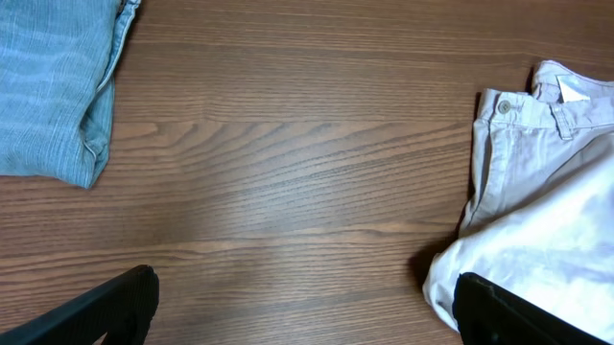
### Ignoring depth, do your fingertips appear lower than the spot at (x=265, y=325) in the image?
no

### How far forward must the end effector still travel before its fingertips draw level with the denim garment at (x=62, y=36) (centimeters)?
22.9

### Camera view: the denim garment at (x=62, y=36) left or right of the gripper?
left

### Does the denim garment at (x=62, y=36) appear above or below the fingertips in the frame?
above

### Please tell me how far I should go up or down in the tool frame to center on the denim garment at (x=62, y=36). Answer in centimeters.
up: 6.0

